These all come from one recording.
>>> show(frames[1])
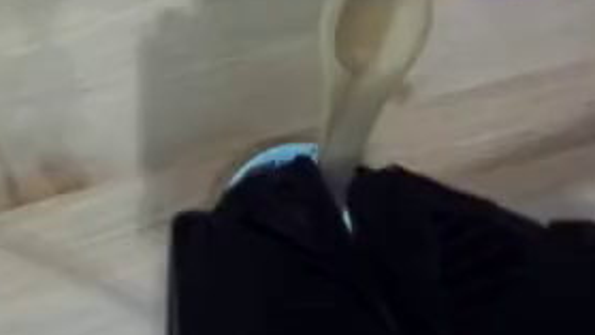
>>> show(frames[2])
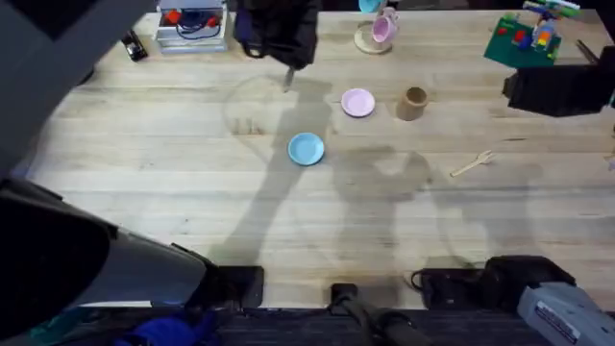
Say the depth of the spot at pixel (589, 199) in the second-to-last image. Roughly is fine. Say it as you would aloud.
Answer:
Seventeen inches
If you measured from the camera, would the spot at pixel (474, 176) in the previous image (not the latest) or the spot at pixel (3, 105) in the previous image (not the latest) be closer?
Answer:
The spot at pixel (3, 105) in the previous image (not the latest)
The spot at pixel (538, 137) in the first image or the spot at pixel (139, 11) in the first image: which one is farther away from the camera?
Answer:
The spot at pixel (538, 137) in the first image
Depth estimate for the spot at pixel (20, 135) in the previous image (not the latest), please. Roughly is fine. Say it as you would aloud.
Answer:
Fourteen inches
